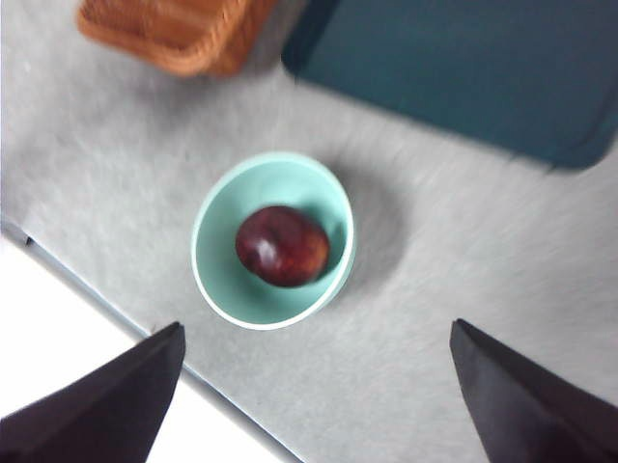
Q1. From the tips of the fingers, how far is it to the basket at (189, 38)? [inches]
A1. ~15.7 in

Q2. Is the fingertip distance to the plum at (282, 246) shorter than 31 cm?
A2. yes

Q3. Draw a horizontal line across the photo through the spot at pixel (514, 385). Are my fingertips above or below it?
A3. above

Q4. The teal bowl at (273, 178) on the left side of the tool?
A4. yes

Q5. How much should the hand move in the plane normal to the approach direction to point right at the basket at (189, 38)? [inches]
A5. 4.9 in to the left and 3.7 in up

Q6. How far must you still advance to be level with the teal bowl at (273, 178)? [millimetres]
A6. ~219 mm

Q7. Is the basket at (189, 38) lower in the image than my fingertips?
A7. no

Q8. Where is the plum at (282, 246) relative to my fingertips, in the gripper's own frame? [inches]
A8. 0.9 in to the left, 1.6 in down and 6.2 in forward

